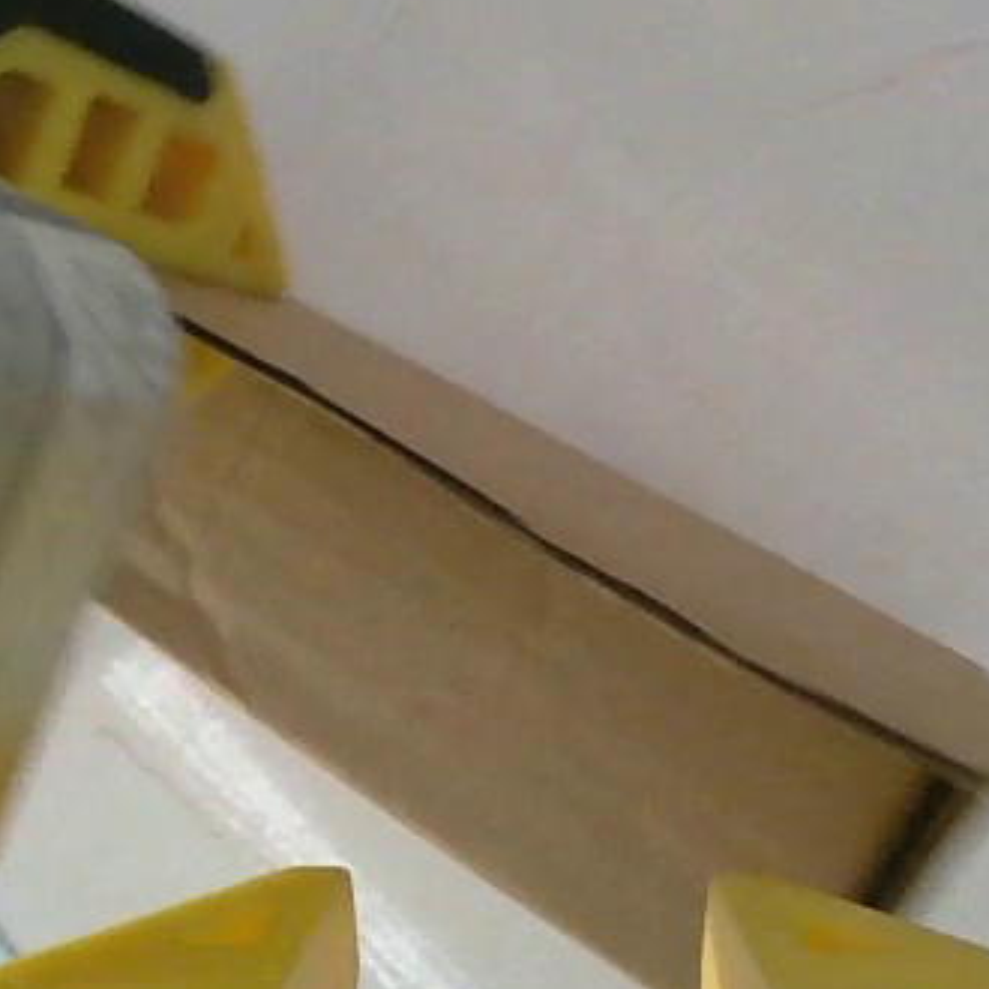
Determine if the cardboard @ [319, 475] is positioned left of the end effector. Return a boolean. True
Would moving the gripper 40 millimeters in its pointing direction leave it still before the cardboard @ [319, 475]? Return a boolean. True
